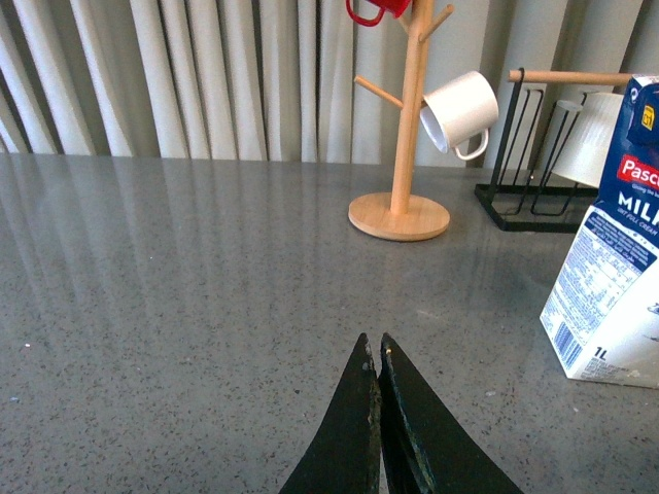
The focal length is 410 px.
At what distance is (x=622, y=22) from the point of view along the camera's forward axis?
0.59 m

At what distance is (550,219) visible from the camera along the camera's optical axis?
1.759 ft

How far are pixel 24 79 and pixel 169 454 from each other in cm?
71.0

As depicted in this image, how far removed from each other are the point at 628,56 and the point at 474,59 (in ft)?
0.81

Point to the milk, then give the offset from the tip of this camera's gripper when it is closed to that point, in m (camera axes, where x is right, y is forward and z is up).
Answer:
(613, 279), offset (0.176, 0.163, 0.004)

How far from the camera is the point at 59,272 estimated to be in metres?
0.40

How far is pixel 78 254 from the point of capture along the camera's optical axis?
429mm

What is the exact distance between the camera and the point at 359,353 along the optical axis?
89mm

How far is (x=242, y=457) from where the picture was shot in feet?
0.78

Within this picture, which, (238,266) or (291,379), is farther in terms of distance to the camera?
(238,266)

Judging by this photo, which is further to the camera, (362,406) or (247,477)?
(247,477)

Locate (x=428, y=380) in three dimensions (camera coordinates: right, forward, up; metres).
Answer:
(0.072, 0.294, -0.091)

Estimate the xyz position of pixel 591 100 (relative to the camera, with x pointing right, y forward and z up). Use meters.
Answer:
(0.297, 0.461, 0.173)

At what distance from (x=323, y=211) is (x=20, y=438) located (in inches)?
15.43

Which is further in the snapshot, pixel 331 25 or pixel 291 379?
pixel 331 25

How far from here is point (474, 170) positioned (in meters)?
0.74

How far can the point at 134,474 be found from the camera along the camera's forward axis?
225 mm

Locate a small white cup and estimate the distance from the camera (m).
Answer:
(459,114), 0.438 m

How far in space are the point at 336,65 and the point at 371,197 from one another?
235mm
